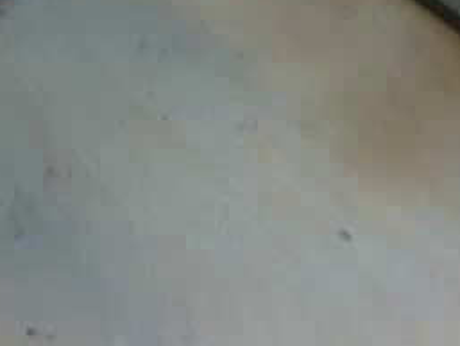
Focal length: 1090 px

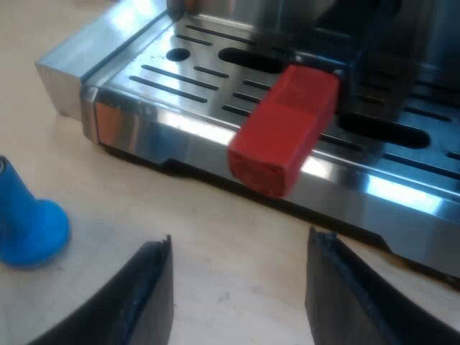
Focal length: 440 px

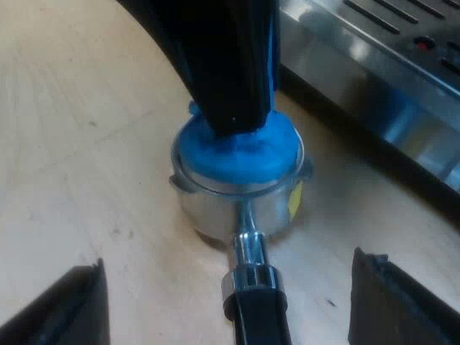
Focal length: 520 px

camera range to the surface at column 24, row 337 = 7.9 centimetres
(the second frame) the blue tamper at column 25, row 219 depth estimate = 27.6 centimetres
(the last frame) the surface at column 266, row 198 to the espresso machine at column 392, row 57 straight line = 10.1 centimetres
